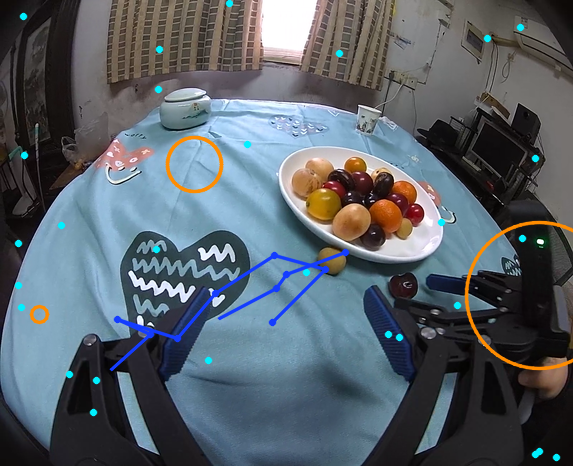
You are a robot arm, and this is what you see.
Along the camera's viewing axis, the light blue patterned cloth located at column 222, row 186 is 31cm out.
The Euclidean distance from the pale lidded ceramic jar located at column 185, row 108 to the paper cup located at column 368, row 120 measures 49cm.
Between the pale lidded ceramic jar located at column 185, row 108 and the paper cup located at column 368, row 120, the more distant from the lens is the paper cup.
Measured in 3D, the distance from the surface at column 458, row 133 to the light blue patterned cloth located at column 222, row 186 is 163cm.
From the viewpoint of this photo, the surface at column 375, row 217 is 25cm away.
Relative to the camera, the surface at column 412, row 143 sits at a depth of 58cm.
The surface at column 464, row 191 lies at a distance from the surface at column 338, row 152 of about 36cm.
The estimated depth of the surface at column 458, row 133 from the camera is 108cm.
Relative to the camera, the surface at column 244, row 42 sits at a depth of 74cm.
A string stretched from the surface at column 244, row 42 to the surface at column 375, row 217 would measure 103cm.
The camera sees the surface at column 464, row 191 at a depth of 42cm.
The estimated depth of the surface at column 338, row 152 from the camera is 38cm.
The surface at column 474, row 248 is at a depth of 29cm.
